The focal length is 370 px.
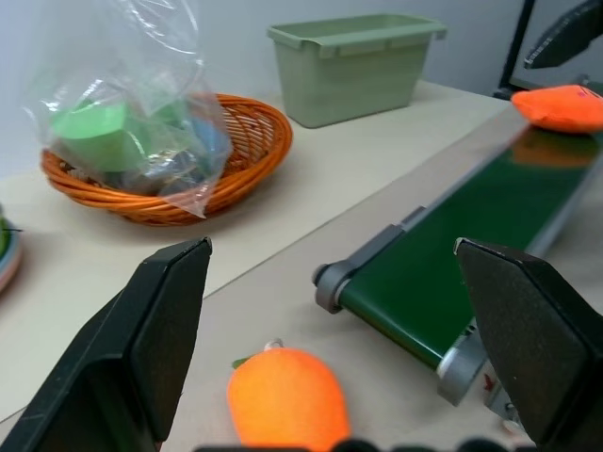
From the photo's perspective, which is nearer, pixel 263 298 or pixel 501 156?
pixel 263 298

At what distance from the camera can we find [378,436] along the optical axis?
9.33 inches

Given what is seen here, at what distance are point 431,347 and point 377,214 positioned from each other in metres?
0.231

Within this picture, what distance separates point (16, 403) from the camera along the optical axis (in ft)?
0.850

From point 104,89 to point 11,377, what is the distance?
10.13 inches

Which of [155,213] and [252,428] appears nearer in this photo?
[252,428]

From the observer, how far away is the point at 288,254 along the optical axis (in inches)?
14.93

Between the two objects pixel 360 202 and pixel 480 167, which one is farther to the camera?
pixel 360 202

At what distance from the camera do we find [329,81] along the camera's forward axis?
57.9 cm

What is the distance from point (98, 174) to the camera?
1.193 feet

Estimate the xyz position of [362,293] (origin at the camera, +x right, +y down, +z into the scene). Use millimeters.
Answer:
(41, 45, 254)

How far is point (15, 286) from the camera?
13.54 inches

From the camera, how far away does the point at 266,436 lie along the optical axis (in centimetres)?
20.5

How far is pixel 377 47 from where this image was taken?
58.1 cm

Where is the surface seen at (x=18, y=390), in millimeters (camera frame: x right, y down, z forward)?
(-207, 119, 267)

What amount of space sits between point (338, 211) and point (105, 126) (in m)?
0.258

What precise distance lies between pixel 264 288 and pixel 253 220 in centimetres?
10.5

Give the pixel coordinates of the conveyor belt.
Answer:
[448, 254]

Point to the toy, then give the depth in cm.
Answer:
(563,106), 43.4 cm
